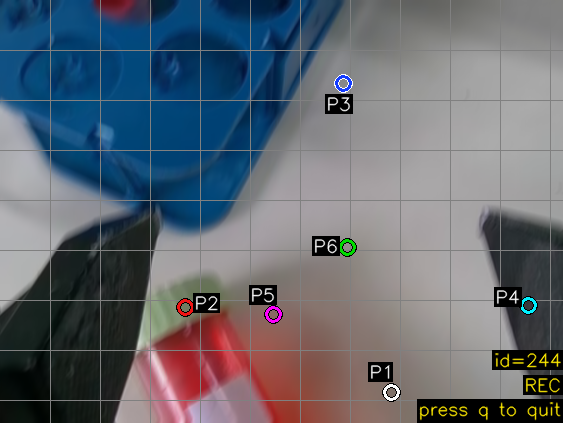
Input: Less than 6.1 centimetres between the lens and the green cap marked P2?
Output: No.
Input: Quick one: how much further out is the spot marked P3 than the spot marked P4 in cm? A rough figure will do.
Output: Depth difference is 10 centimetres.
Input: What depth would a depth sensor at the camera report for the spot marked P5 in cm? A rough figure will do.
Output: Roughly 15 centimetres from the viewpoint.
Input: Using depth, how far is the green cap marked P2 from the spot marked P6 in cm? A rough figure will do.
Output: I'd say 6 centimetres.
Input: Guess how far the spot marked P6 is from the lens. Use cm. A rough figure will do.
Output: The depth is 16 centimetres.
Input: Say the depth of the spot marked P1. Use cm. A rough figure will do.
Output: The depth is 15 centimetres.
